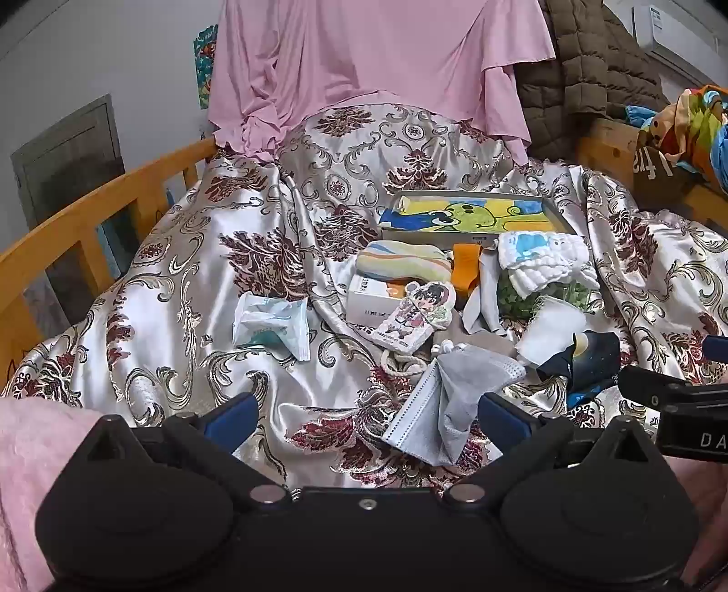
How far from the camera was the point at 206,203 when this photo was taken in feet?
1.939

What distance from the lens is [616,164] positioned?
64.3 cm

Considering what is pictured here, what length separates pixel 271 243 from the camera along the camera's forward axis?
1.547 ft

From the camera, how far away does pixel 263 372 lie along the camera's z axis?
269 millimetres

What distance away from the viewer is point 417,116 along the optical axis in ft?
2.811

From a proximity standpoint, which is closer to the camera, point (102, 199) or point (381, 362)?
point (381, 362)

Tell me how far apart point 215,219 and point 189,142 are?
1.098m

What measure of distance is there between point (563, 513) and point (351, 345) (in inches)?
11.35

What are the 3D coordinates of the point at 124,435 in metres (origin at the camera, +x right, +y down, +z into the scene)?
(-0.065, 0.032, 0.069)

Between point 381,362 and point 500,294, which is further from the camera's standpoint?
point 500,294

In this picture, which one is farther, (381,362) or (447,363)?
(381,362)

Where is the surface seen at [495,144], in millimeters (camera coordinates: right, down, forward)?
(361, -484, 838)

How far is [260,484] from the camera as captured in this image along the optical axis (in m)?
0.062

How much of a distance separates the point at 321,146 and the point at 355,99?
0.298 metres

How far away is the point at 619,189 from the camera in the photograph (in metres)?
0.582

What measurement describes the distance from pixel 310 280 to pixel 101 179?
160.0 centimetres

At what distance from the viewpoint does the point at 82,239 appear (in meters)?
0.375

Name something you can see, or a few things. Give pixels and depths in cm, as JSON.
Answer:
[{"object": "brown quilt", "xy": [587, 68], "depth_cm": 59.7}, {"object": "tissue pack", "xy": [269, 324], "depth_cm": 32.1}, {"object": "grey face mask", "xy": [451, 401], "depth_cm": 19.7}, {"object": "small white carton", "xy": [369, 301], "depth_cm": 38.5}, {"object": "pink sheet", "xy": [373, 59], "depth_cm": 98.1}, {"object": "cartoon card", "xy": [419, 314], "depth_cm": 33.8}]
